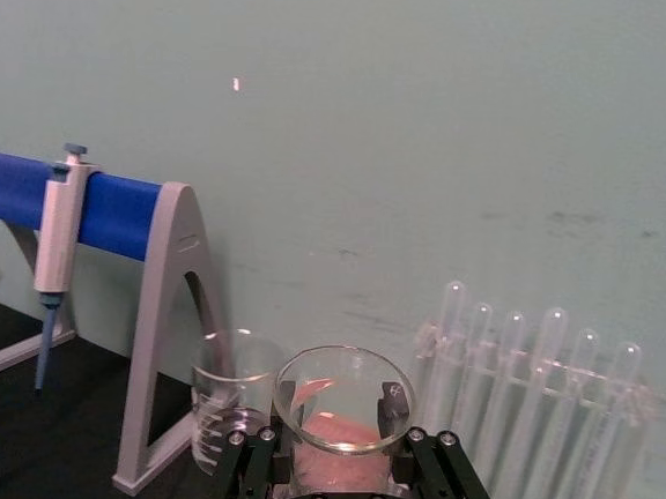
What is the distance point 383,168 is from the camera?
39.1 centimetres

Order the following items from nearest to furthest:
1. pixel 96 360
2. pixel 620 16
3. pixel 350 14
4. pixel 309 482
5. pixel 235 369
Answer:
1. pixel 309 482
2. pixel 620 16
3. pixel 350 14
4. pixel 235 369
5. pixel 96 360

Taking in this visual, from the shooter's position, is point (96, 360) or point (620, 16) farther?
point (96, 360)

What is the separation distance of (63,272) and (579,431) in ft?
1.535

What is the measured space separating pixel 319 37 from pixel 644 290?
32.0 centimetres

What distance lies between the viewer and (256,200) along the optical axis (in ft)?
1.494

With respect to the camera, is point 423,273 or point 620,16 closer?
point 620,16

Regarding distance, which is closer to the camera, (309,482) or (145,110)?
(309,482)

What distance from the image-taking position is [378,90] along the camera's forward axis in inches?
14.84

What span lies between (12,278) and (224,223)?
17.43 inches

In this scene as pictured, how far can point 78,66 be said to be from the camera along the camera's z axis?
1.692 ft

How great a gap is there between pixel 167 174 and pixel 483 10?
34.8 cm

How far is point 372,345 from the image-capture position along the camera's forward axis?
439 mm

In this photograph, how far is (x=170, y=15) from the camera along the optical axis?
44.6cm

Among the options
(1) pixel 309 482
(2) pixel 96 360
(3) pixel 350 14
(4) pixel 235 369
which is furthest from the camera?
(2) pixel 96 360

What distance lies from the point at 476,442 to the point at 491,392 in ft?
0.188

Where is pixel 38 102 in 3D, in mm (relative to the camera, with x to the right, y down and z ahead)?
(-371, -186, 559)

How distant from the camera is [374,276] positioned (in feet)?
1.379

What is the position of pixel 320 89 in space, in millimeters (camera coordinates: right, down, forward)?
(-11, -140, 398)

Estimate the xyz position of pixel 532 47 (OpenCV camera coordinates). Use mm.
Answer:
(140, -142, 324)

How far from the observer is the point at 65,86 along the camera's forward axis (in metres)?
0.532

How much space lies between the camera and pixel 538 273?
1.176 feet

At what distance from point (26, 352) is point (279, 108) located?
462 millimetres
